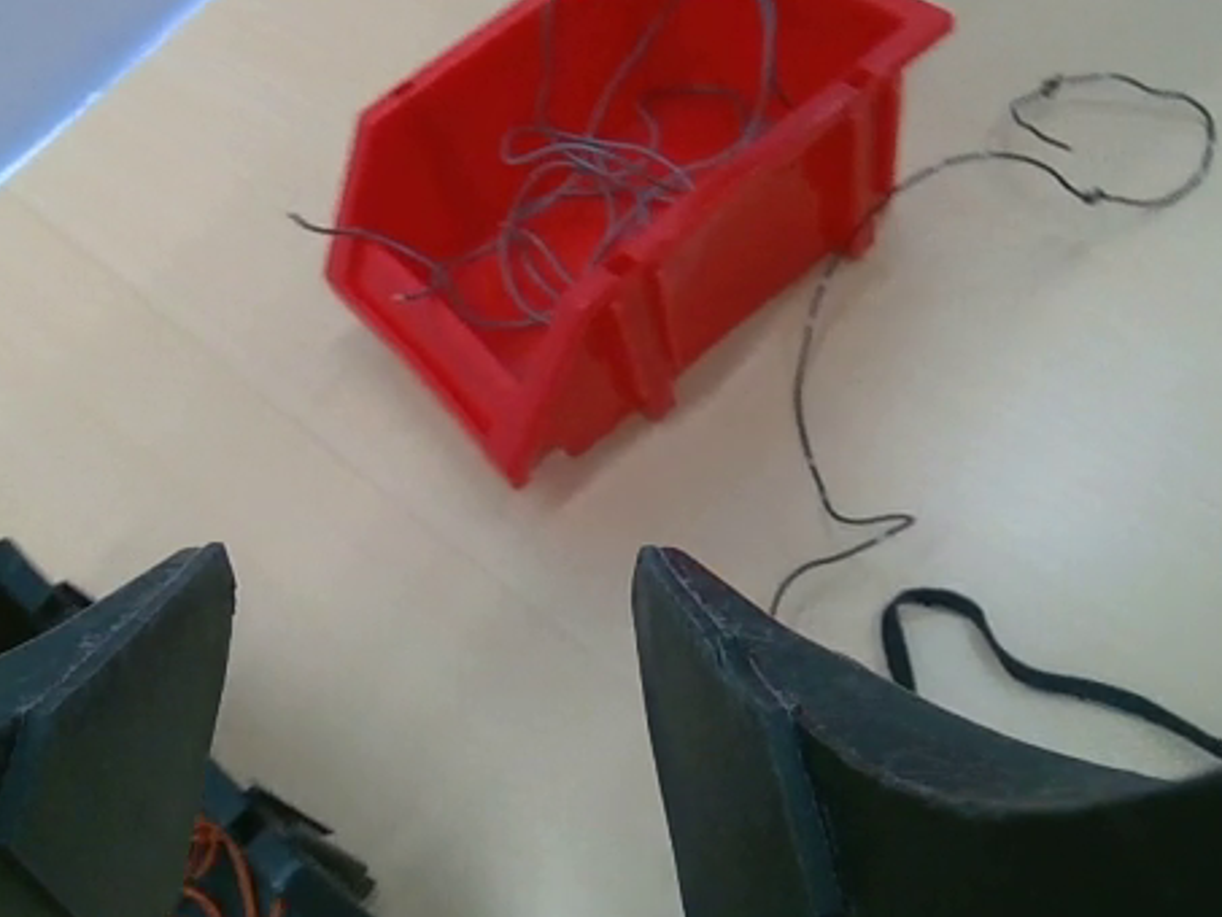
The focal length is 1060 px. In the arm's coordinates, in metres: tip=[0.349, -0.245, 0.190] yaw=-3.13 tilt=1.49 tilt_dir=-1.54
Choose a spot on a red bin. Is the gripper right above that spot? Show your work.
Red bin: at (430, 184)
Going straight down, the gripper lands at: (639, 847)
Offset right in the picture ≈ -0.043 m
Offset up in the picture ≈ 0.213 m
Picture right, in the arm's axes = (cos(yaw), sin(yaw)) = (cos(-3.13), sin(-3.13)) = (-1.000, -0.012)
Picture up, in the arm's axes = (-sin(yaw), cos(yaw)) = (0.012, -1.000)
Move = offset right × picture right + offset up × picture up = -0.043 × (-1.000, -0.012) + 0.213 × (0.012, -1.000) = (0.046, -0.212) m
Target = tip + move = (0.349, -0.245) + (0.046, -0.212) = (0.395, -0.457) m
Distance to move = √(0.046² + (-0.212)²) = 0.217 m
Lined up (within 0.02 m)? 0.217 ≥ 0.02, so no
